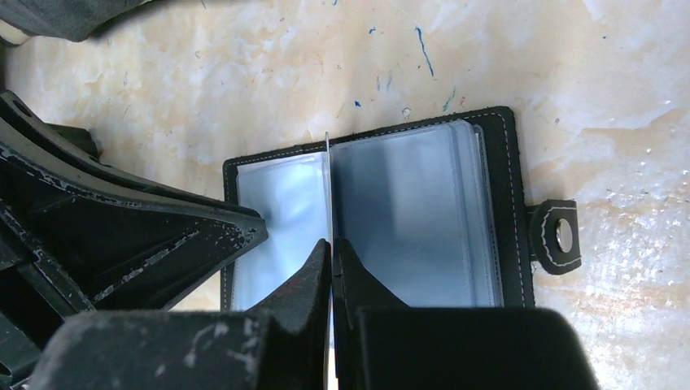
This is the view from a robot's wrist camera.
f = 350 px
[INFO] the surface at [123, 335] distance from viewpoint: 3.2 centimeters.
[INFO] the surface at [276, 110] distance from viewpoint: 19.7 centimeters.
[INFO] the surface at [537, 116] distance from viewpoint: 13.7 centimeters.
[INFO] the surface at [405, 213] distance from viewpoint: 15.4 centimeters.
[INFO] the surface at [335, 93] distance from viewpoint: 17.9 centimeters.
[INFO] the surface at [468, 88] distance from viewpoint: 14.9 centimeters.
